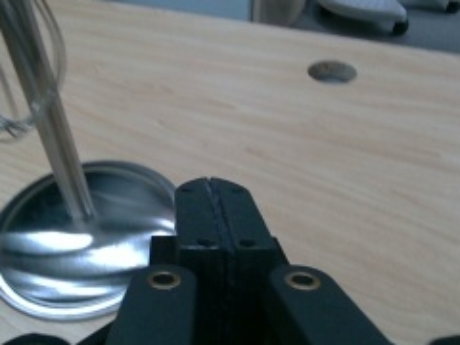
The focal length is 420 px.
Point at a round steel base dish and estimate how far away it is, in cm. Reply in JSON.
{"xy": [62, 263], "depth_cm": 27.5}
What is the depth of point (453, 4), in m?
1.787
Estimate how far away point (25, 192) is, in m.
0.331
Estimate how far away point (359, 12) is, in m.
1.661
